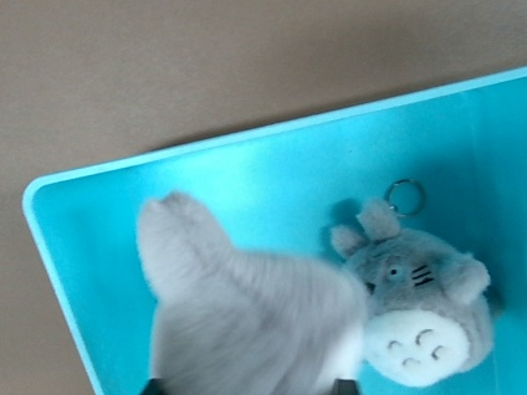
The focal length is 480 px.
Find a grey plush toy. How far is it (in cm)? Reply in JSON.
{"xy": [429, 333], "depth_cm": 25.7}
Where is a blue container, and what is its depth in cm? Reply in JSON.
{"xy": [495, 144], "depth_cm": 27.4}
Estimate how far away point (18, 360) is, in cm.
34.9
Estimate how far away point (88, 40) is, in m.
0.282
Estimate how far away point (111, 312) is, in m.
0.260
